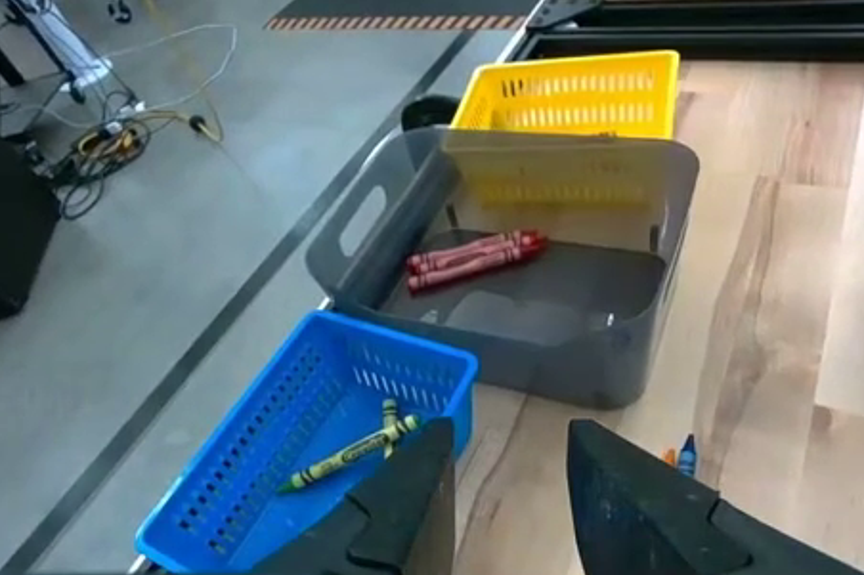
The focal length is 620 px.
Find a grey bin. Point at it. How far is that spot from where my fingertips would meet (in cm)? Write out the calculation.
Where the fingertips would meet: at (514, 446), depth ≈ 11.0 cm
Grey bin: at (555, 316), depth ≈ 38.5 cm
Forward = object depth - fingertip depth = 38.5 - 11.0 = 27.5 cm
Right of the fingertips ≈ 5.1 cm
Down from the fingertips ≈ -3.3 cm
Total distance = sqrt(forward^2 + right^2 + down^2) = sqrt(27.5^2 + 5.1^2 + (-3.3)^2) = 28.2 cm
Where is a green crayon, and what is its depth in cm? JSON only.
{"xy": [322, 468], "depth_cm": 34.0}
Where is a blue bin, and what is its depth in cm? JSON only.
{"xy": [346, 363], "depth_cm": 37.0}
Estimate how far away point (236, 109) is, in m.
2.532
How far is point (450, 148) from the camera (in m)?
0.421
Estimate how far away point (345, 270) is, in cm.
37.5
